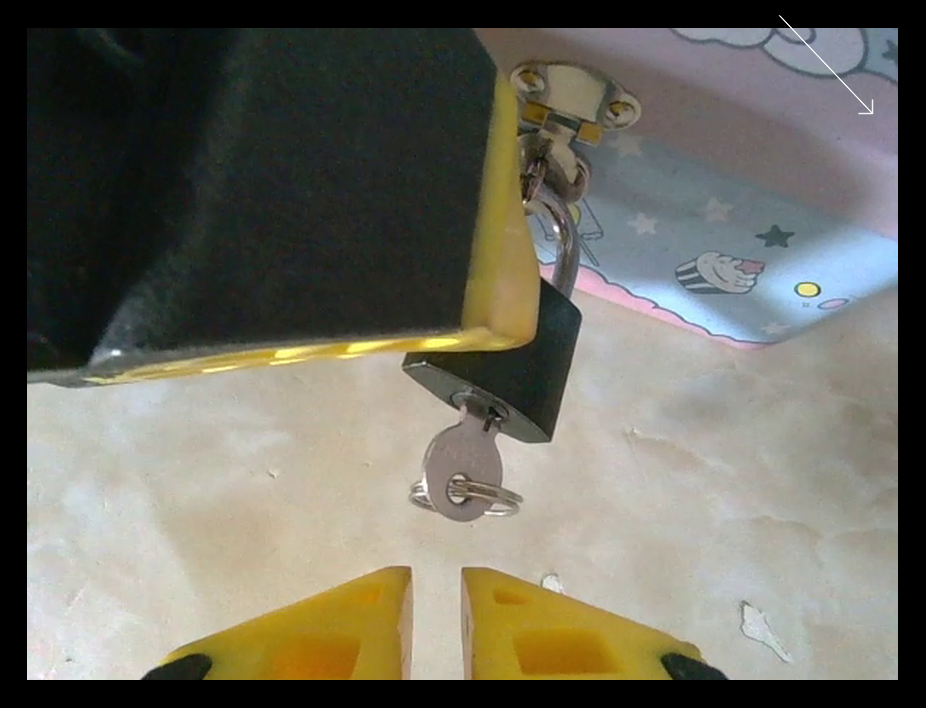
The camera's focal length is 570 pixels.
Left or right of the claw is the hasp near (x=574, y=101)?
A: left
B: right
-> B
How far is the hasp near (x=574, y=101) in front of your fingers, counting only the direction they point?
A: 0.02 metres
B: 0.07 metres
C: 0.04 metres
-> C
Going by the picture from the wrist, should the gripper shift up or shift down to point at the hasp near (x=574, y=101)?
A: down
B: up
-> B
